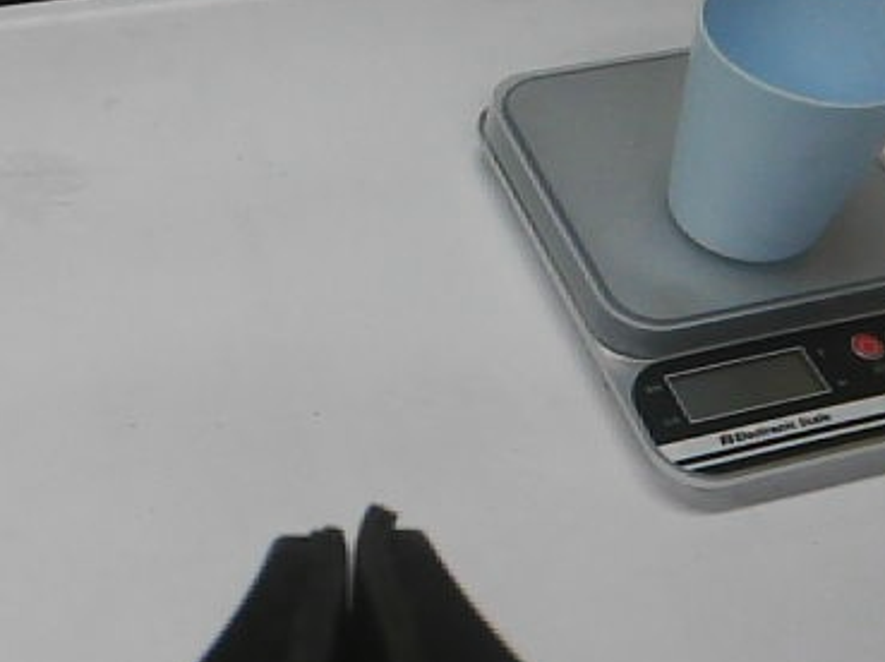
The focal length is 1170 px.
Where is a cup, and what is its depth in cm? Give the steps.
Pixel: (807, 68)
Edges: (691, 49), (871, 169)
Apparent span = sqrt((871 - 691)^2 + (169 - 49)^2) = 216 px
Real span: about 7.2 cm
Depth = focal length * real span / apparent span = 1170 * 7.2 / 216 = 39.0 cm
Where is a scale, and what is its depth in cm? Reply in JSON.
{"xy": [843, 360], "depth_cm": 42.4}
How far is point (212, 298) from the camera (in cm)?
46.2
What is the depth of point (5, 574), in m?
0.38
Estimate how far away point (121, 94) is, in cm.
54.2
